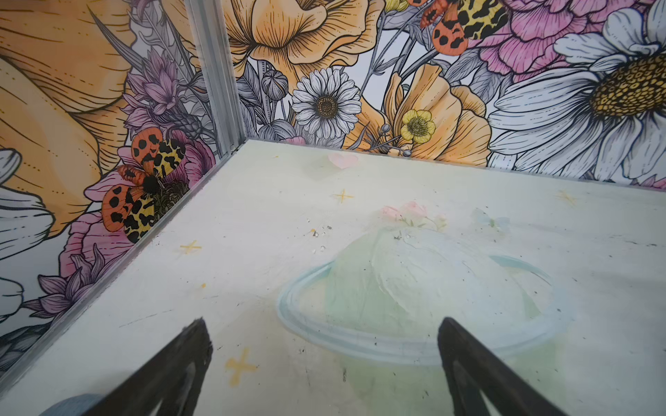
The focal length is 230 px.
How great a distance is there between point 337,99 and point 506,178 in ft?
1.01

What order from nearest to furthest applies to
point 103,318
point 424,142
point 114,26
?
1. point 103,318
2. point 114,26
3. point 424,142

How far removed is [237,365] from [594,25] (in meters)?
0.54

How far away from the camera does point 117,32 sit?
0.26 meters

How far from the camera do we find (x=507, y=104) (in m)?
0.37

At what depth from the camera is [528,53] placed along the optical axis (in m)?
0.33

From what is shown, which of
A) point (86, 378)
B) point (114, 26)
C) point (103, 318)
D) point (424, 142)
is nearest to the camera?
point (86, 378)

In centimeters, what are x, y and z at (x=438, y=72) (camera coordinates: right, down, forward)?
(17.9, -18.7, 36.7)

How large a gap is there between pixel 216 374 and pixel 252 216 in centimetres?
16.1

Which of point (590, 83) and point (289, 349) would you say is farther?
point (590, 83)

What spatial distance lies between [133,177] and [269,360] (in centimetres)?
27.6

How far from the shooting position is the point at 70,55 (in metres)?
0.22

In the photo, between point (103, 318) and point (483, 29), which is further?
point (483, 29)

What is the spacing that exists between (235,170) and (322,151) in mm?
153

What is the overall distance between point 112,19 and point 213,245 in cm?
25.6

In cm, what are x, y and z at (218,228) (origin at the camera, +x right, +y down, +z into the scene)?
(-12.7, 3.2, 28.0)

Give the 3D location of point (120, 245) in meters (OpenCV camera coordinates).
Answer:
(-0.259, 0.055, 0.297)

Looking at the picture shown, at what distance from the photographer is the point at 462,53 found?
0.35m

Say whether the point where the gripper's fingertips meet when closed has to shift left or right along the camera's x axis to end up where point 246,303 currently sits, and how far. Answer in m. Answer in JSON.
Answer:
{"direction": "left", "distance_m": 0.070}

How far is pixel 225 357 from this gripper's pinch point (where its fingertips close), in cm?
13.2

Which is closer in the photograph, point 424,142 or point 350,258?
point 350,258

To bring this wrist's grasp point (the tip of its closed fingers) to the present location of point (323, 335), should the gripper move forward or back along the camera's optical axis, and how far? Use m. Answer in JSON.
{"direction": "forward", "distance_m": 0.101}

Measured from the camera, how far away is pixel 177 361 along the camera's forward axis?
0.07 meters

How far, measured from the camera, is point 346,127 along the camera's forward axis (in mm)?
450

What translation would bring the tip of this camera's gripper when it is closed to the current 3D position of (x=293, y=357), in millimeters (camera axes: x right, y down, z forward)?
(-24, 64, 89)

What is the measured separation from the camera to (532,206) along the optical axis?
32.7cm

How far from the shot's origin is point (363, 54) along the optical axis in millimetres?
375
